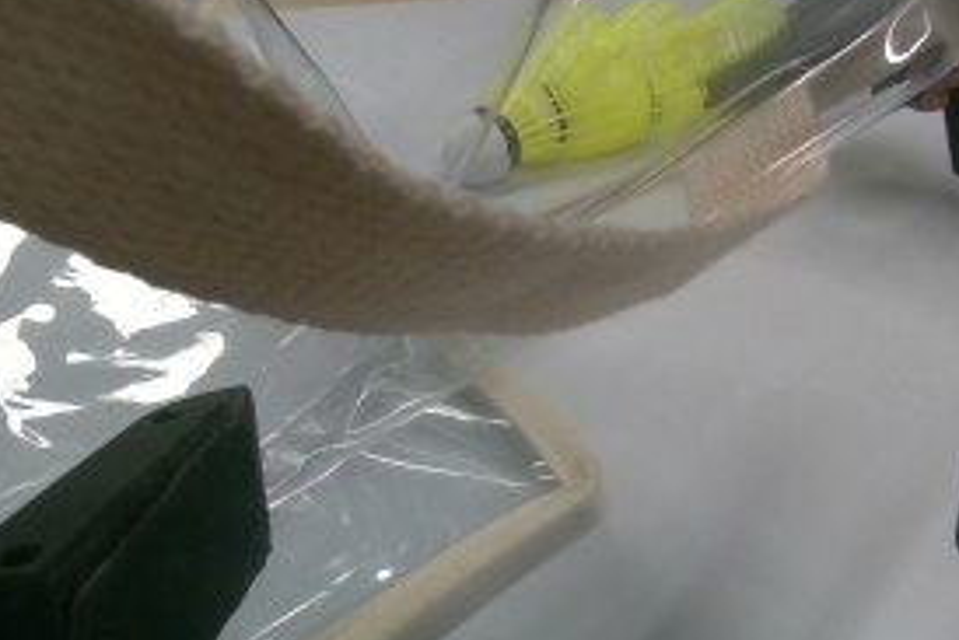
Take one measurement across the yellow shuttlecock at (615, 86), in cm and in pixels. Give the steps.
Physical size ≈ 5.5 cm
Endpoints: (597, 11), (629, 144)
Size in pixels = √((629 - 597)² + (144 - 11)²) = 137 px
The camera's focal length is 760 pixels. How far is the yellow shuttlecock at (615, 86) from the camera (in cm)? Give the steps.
Depth = focal length × physical size / size in pixels = 760 × 5.5 / 137 = 30.5 cm
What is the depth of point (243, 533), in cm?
8.4
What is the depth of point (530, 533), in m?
0.166
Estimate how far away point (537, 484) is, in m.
0.185
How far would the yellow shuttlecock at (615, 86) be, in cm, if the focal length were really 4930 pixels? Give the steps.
Depth = focal length × physical size / size in pixels = 4930 × 5.5 / 137 = 197.9 cm
